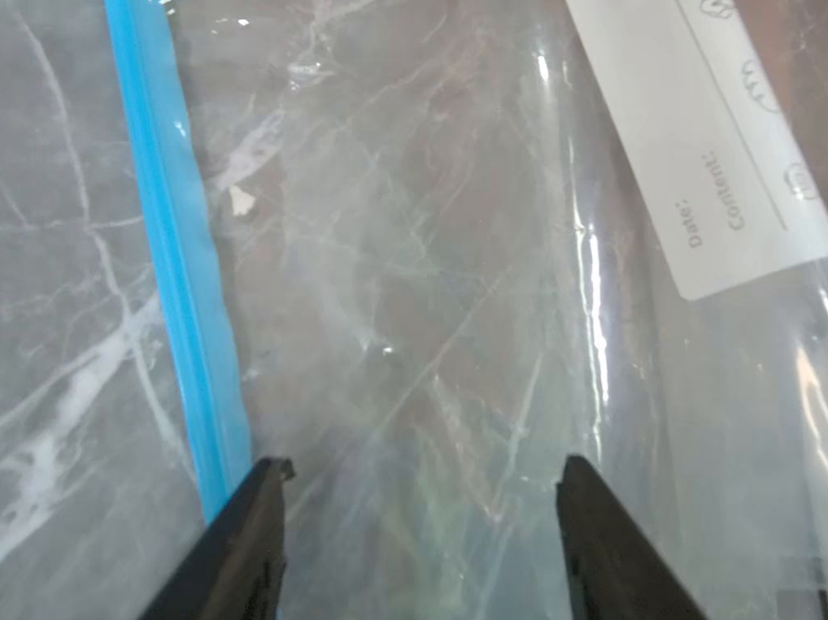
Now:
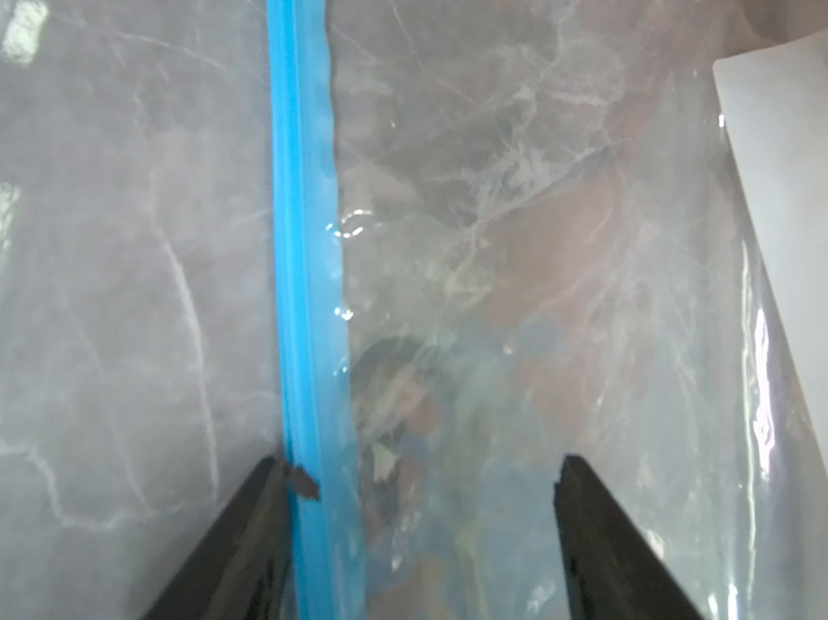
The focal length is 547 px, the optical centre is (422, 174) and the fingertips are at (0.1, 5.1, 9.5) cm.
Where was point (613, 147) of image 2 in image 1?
out of view
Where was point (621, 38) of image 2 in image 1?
out of view
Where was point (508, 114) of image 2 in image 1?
out of view
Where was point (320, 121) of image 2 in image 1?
out of view
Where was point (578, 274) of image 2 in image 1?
[417, 66]
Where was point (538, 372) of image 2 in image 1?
[384, 140]
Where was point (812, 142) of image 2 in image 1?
out of view
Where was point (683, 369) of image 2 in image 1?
[524, 146]
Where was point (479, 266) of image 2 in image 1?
[320, 55]
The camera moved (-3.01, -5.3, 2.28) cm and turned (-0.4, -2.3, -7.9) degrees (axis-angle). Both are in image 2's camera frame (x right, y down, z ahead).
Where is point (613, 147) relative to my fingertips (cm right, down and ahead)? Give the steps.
In image 1: out of view, so can't triangulate
Depth ≈ 14.9 cm
Right of the camera = (x - centre x) * depth / focal length = (613 - 422) * 14.9 / 547 = 5.2 cm
Down from the camera = (y - centre y) * depth / focal length = (147 - 174) * 14.9 / 547 = -0.7 cm
From the fingertips = (right, down, depth) - fingertips = (5.2, -0.7, 14.9) - (0.1, 5.1, 9.5) = (5.1, -5.8, 5.4) cm
Between the fingers? no
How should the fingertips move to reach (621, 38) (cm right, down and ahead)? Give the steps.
In image 1: out of view, so can't triangulate
Depth ≈ 15.7 cm
Right of the camera ≈ 5.7 cm
Down from the camera ≈ -3.6 cm
From the fingertips = (right, down, depth) - fingertips = (5.7, -3.6, 15.7) - (0.1, 5.1, 9.5) = (5.6, -8.7, 6.2) cm
Between the fingers? no
